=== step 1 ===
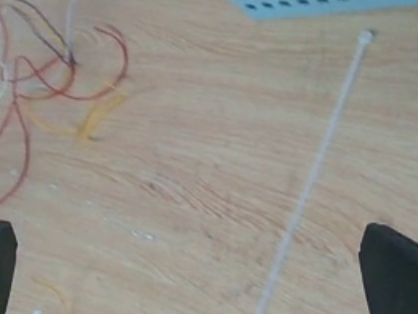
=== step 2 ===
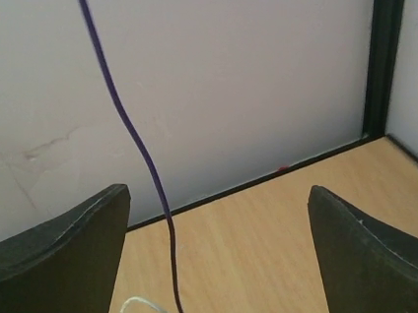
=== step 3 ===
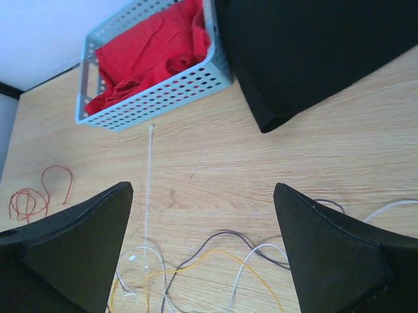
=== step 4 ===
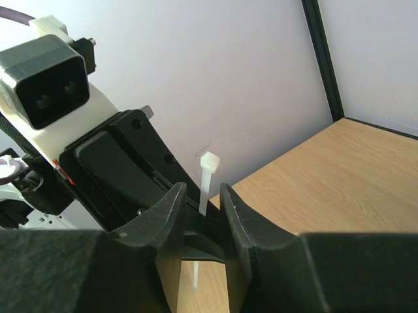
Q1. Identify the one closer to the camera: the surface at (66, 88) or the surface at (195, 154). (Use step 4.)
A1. The surface at (66, 88) is nearer the lens.

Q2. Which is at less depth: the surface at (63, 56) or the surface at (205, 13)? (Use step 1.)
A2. The nearer one is the surface at (205, 13).

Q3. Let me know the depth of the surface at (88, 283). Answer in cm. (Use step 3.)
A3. I'd estimate 9.7 cm.

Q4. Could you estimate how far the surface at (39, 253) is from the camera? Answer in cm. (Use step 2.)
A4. It's about 8.3 cm away.

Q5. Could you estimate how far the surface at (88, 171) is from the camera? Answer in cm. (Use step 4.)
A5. Somewhere near 15.6 cm.

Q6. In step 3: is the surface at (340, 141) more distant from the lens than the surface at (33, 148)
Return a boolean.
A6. False

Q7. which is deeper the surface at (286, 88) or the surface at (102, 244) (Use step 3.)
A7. I'd go with the surface at (286, 88).

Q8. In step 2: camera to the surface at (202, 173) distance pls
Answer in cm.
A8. About 58.4 cm from the camera.

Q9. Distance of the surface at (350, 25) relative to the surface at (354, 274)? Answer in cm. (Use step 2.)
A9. I'd say 47.9 cm.

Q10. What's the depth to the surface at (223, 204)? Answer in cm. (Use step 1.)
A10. I'd say 43.5 cm.

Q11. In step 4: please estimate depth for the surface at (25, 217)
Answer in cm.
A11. Its depth is about 44.5 cm.

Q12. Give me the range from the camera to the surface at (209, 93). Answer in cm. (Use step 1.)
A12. Somewhere near 48.3 cm.

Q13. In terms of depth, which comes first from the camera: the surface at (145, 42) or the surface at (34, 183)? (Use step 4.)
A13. The surface at (34, 183) is closer to the camera.

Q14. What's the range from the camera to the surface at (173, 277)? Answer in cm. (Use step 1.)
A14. About 43.7 cm.

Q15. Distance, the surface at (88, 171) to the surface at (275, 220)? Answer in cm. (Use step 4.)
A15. Best guess: 55.0 cm.

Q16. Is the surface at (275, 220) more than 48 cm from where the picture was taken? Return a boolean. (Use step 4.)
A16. True

